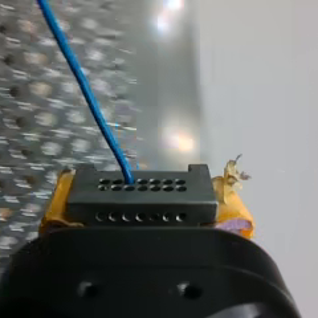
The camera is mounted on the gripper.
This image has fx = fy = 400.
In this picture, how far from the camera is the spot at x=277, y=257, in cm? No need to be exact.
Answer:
34
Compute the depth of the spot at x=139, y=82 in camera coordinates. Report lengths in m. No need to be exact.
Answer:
0.28
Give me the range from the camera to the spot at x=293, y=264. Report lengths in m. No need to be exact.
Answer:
0.34
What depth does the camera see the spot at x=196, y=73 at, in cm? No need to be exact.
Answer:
29
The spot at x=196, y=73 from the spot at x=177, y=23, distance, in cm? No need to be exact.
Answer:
4
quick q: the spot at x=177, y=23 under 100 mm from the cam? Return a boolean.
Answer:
False
